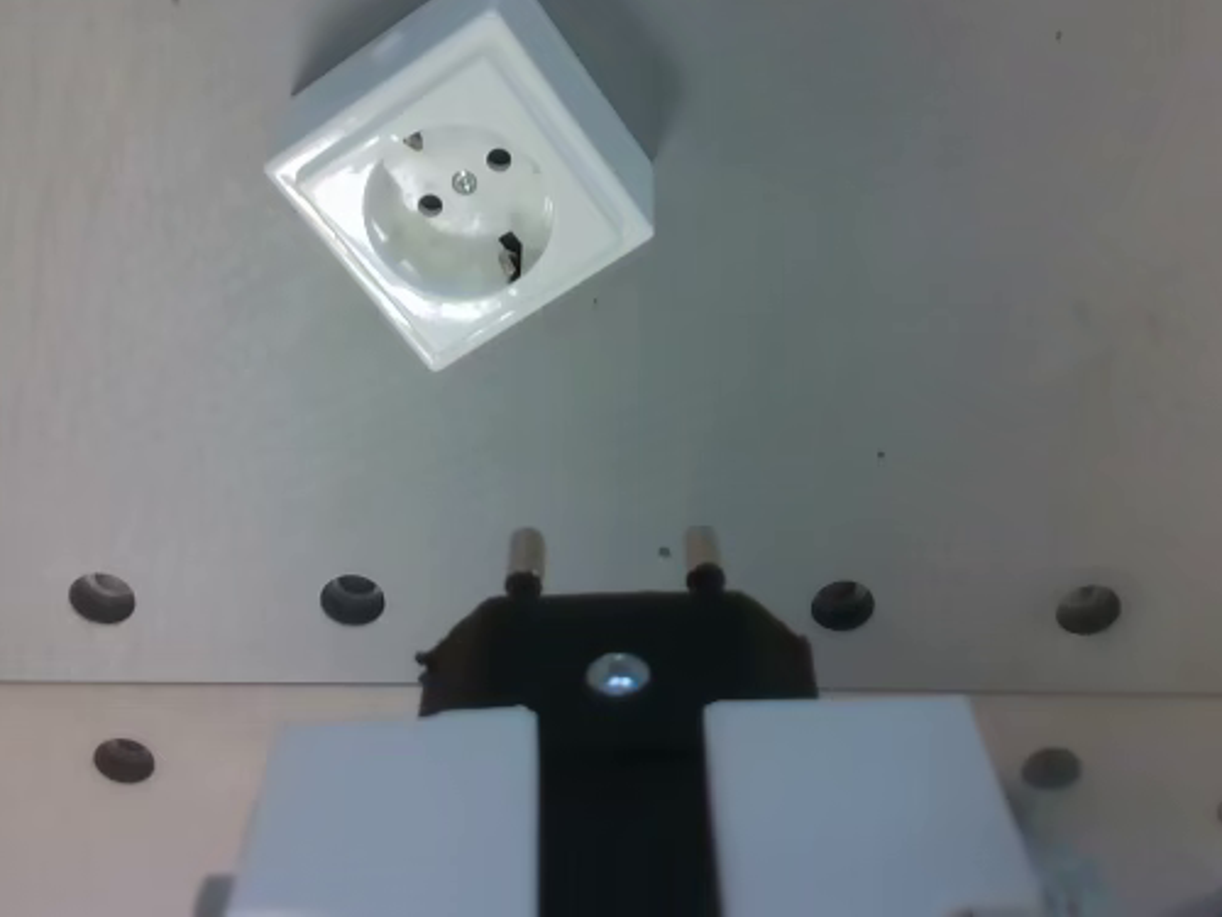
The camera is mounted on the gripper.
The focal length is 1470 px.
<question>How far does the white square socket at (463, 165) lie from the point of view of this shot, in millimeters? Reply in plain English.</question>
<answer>The camera is separated from the white square socket at (463, 165) by 325 millimeters.</answer>
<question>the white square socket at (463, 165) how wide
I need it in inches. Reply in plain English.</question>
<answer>The white square socket at (463, 165) is roughly 2.8 inches across.</answer>
